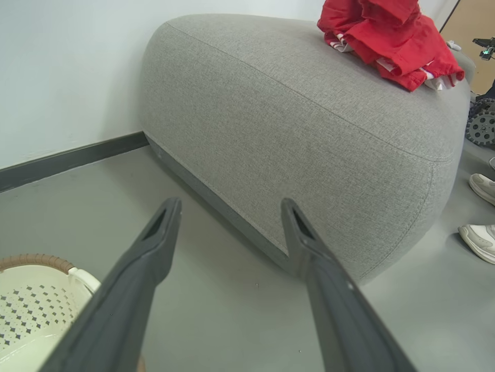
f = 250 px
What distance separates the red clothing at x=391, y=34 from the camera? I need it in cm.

35.5 cm

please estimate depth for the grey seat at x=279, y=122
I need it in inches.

13.1 in

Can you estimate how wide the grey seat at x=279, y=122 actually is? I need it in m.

0.348 m

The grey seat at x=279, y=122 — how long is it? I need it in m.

0.518 m

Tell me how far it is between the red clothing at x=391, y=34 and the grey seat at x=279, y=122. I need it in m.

0.221 m

